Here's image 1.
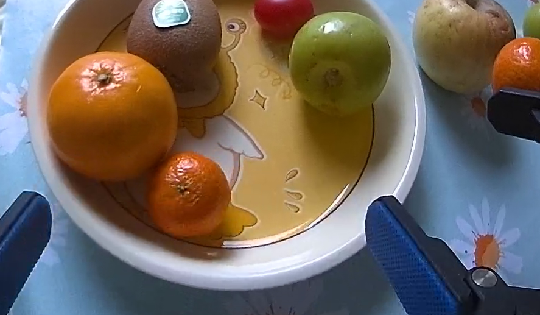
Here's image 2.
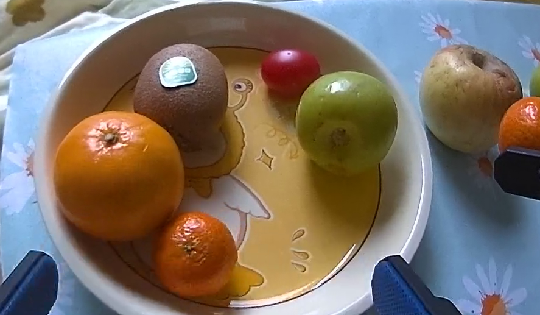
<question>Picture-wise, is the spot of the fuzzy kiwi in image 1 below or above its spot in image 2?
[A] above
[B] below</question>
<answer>[A]</answer>
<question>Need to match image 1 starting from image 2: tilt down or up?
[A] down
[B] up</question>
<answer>[A]</answer>
